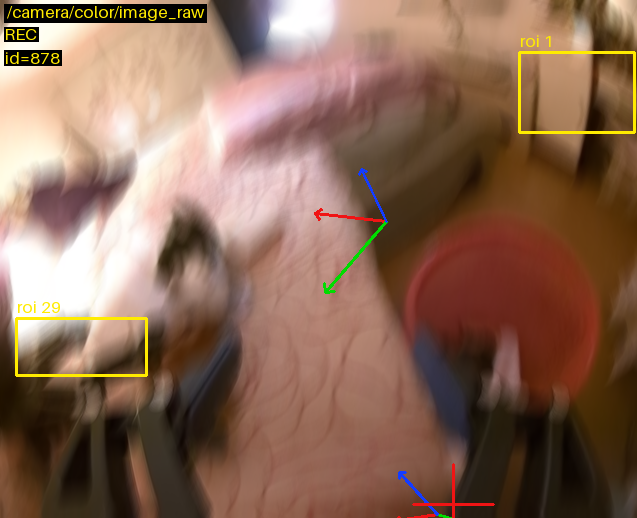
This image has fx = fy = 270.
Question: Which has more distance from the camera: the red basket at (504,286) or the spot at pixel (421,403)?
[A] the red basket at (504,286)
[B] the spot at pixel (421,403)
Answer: [A]

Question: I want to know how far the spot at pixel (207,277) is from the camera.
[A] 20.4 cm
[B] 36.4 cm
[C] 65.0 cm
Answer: [A]

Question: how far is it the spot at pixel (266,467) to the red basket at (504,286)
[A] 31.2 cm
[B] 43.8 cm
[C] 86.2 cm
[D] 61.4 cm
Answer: [A]

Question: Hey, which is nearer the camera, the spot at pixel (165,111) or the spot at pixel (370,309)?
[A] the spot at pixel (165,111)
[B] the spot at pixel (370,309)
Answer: [B]

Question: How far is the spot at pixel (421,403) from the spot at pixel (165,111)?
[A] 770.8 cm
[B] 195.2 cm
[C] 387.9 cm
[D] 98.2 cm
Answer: [C]

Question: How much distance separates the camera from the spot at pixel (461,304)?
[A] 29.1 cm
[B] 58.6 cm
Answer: [A]

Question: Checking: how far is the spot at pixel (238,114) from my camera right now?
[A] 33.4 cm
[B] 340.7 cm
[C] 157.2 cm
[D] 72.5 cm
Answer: [D]

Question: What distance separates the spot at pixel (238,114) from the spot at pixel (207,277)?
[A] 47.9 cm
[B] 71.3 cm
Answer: [B]

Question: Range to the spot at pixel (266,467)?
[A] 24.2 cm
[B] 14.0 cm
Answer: [B]

